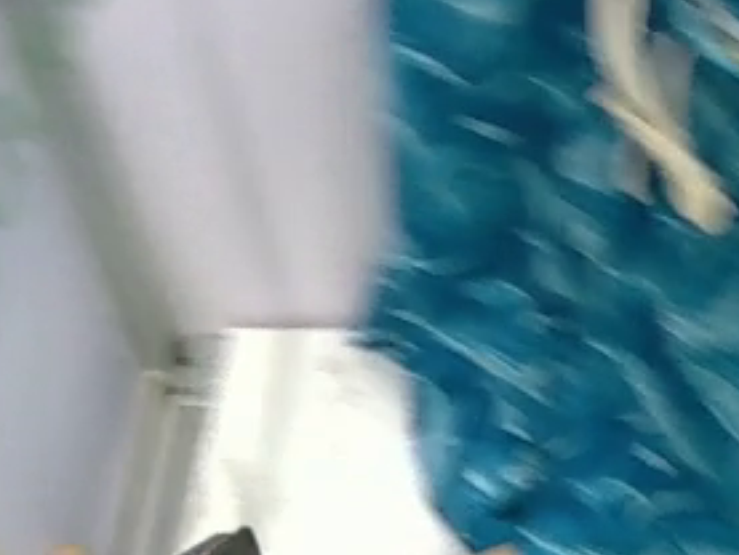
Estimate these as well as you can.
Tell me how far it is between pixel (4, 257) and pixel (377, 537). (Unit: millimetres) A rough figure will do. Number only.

295

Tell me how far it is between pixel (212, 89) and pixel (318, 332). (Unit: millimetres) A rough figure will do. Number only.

224

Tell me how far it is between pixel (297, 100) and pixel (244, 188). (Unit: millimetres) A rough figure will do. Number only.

88

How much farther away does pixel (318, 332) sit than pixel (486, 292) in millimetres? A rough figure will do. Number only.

179

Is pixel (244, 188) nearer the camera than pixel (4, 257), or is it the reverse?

pixel (4, 257)

